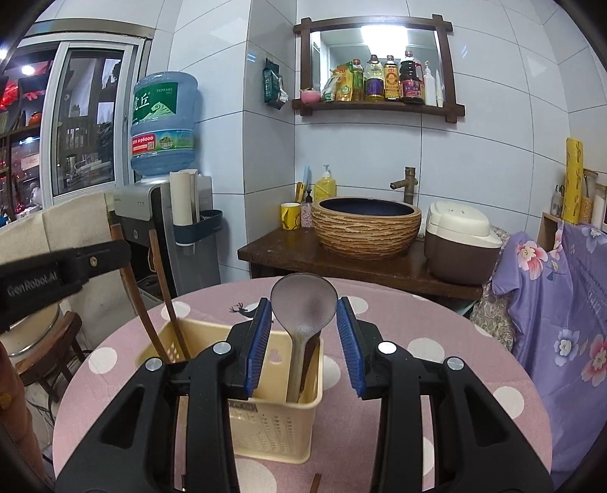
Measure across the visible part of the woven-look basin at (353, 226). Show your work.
True span ≈ 33.5 cm
Edges: (313, 224), (418, 232)
Span in the image = sqrt((418 - 313)^2 + (232 - 224)^2) = 105 px
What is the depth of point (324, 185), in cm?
100.1
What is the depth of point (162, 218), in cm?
64.0
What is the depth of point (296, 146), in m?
1.07
